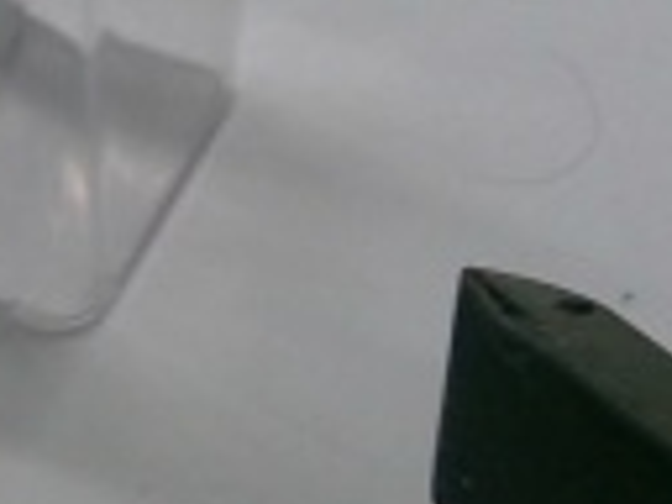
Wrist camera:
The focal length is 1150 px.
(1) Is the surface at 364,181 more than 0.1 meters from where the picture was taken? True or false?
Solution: true
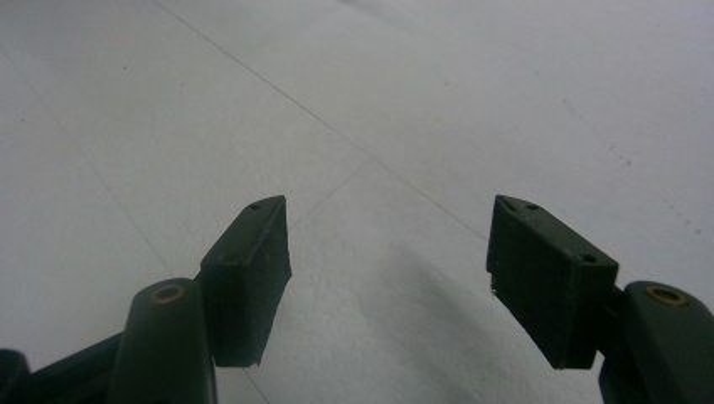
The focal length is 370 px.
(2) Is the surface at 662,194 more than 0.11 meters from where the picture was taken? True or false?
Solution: true
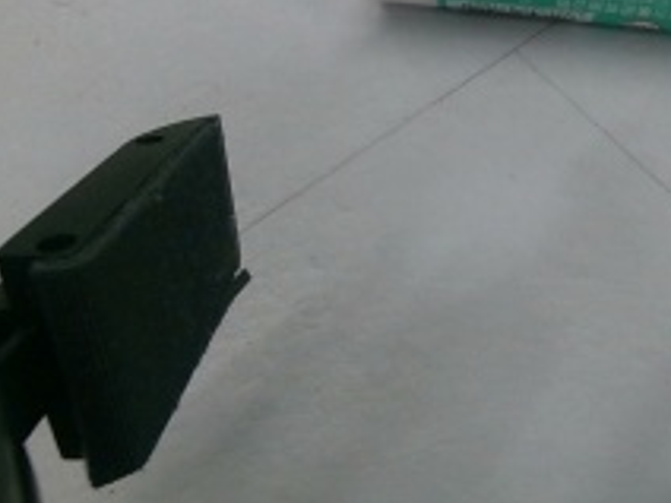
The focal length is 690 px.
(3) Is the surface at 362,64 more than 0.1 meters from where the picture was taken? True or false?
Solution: true
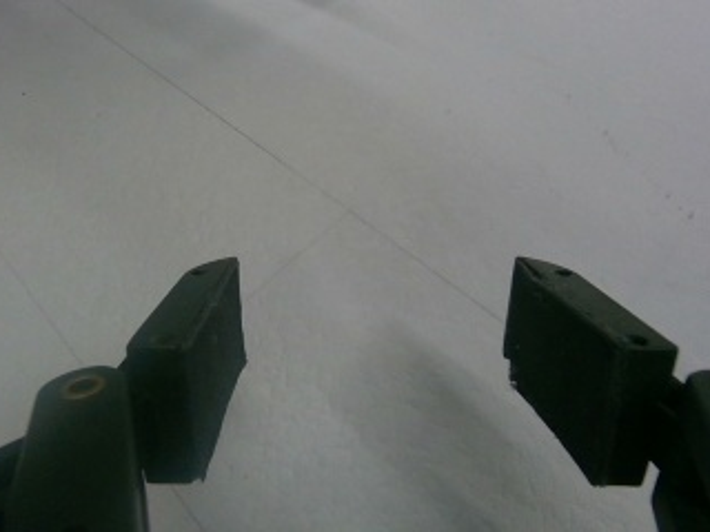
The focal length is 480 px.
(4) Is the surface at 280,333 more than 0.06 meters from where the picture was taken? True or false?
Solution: true
